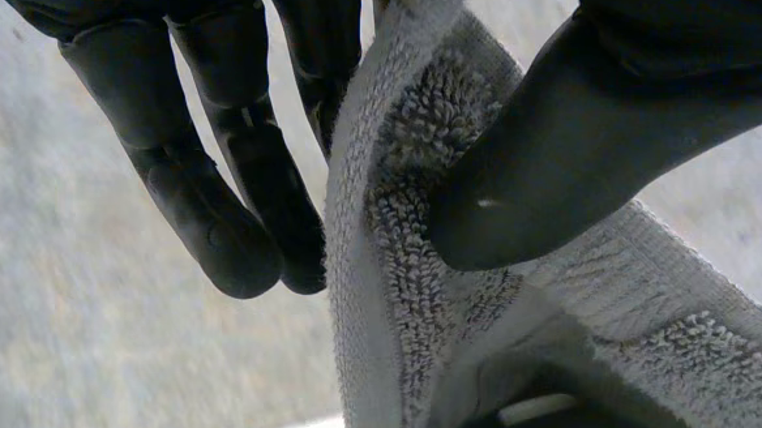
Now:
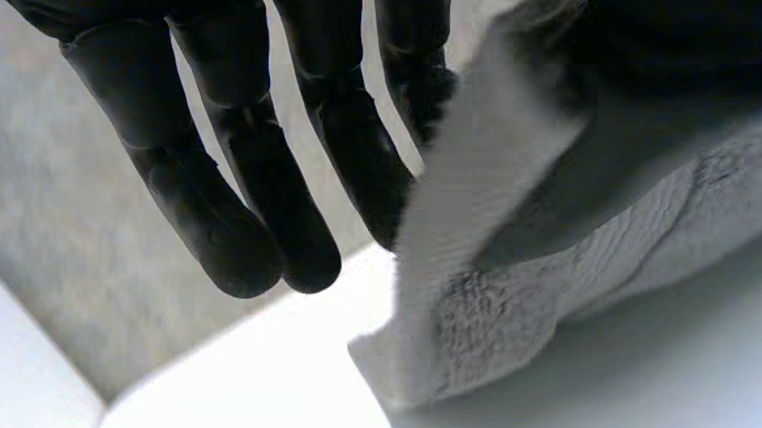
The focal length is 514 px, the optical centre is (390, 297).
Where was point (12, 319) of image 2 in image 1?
out of view
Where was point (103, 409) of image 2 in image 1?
out of view
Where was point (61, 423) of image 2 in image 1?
out of view
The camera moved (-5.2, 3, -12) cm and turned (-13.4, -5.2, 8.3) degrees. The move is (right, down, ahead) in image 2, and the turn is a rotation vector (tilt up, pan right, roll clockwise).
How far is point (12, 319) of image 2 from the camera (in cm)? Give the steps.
In image 1: out of view, so can't triangulate
Estimated depth ≈ 59.8 cm
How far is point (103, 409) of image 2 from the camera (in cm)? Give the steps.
In image 1: out of view, so can't triangulate
Estimated depth ≈ 65.8 cm
